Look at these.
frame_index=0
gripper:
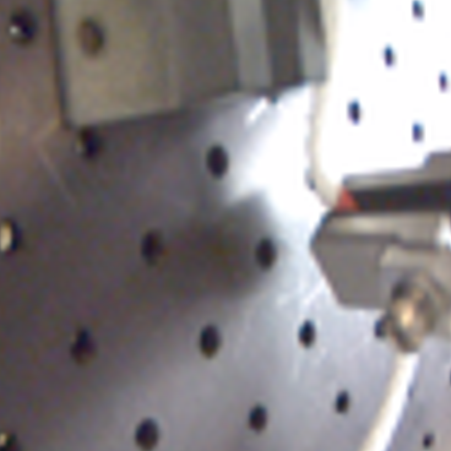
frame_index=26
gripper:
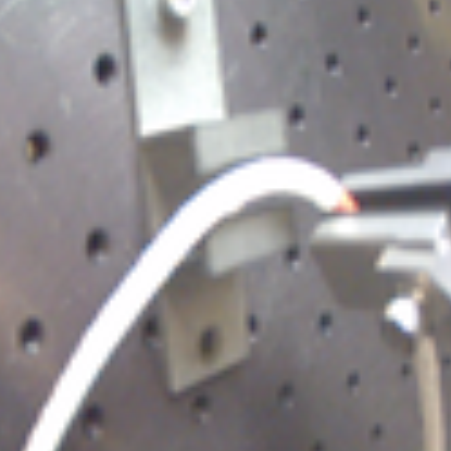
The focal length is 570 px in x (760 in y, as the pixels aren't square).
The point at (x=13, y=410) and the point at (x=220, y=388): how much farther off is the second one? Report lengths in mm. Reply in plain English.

Estimated 38mm.

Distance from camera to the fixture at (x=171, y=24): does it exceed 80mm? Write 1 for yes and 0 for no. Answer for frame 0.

1

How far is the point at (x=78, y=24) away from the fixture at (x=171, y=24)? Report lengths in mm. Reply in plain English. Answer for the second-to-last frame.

I'd say 22mm.

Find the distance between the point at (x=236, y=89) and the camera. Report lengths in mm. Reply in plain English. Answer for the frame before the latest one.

About 112mm from the camera.

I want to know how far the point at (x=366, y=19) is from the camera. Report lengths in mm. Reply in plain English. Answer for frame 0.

I'd say 175mm.

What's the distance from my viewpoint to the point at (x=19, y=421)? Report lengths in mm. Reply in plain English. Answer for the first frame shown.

About 114mm from the camera.

